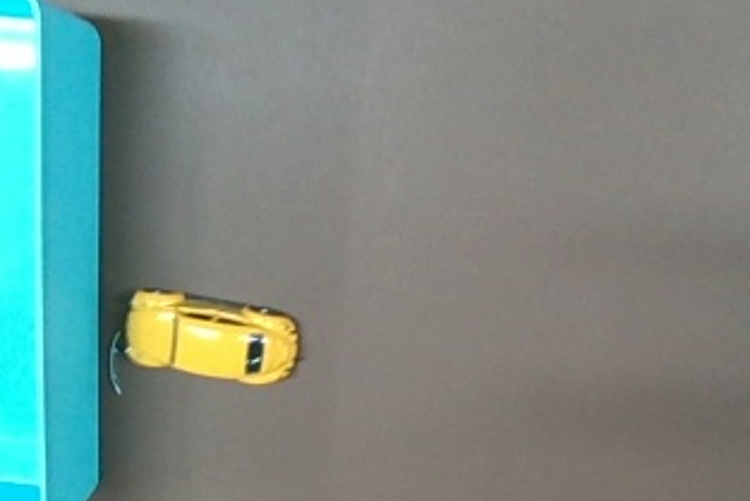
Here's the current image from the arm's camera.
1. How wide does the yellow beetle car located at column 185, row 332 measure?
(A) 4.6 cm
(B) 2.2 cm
(A) 4.6 cm
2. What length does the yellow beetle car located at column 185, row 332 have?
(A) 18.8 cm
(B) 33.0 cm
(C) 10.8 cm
(C) 10.8 cm
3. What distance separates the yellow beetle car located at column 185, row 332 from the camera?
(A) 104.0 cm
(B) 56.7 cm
(B) 56.7 cm
